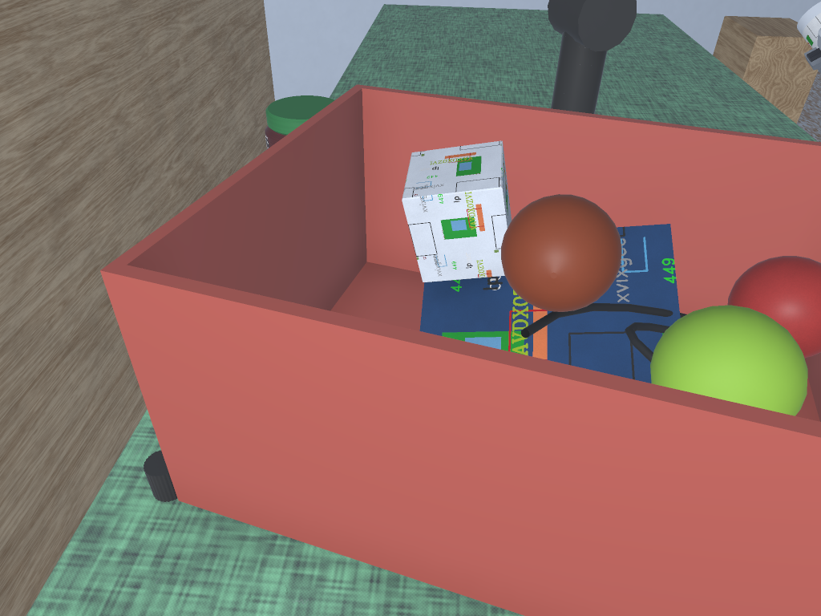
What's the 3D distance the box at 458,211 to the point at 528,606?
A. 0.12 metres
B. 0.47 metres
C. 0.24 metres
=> C
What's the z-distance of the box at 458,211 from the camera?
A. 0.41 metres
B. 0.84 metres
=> A
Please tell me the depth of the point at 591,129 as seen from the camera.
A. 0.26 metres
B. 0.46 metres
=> B
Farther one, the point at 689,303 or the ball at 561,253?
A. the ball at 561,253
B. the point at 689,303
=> B
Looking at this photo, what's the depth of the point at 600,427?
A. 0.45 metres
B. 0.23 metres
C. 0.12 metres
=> B
